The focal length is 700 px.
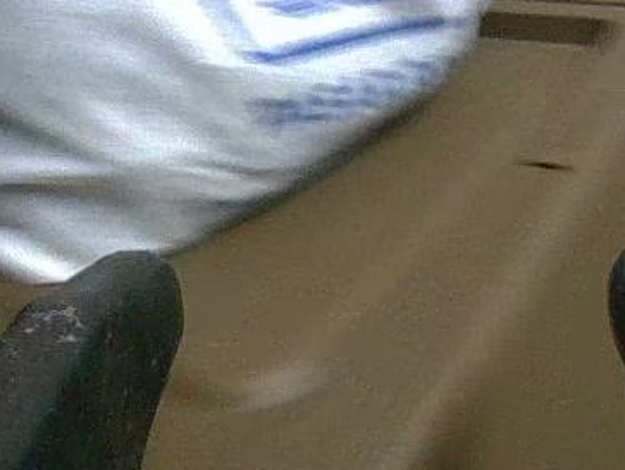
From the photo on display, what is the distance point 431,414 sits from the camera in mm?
185

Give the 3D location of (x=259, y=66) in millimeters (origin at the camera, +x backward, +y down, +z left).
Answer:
(-258, -61, 19)

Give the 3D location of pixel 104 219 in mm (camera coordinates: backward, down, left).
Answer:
(-258, -5, 75)

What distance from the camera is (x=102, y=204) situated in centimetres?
25.5

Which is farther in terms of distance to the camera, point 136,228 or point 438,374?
point 136,228

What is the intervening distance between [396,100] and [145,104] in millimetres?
119

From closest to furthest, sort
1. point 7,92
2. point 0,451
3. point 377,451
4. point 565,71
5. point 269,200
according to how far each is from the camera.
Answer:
point 0,451, point 377,451, point 7,92, point 269,200, point 565,71

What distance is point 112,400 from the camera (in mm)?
77

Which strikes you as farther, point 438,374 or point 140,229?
point 140,229

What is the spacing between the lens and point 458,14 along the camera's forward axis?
0.320m

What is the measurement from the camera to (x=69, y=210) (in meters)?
0.252

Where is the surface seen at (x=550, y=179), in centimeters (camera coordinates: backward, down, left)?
(-26.8, -2.1, -9.3)

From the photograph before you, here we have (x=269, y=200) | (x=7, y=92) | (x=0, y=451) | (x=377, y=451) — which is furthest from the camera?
(x=269, y=200)

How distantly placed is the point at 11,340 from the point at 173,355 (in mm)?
33

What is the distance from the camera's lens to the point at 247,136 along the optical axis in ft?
0.870

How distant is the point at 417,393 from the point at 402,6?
0.590 feet

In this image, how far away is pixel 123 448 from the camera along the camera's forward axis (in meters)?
0.082

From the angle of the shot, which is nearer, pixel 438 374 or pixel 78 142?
pixel 438 374

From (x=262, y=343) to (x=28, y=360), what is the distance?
14.8cm

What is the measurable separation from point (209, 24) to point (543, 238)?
136mm

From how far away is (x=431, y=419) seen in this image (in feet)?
0.606

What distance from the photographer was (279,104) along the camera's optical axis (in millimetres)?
269

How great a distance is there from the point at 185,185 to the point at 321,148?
59 mm
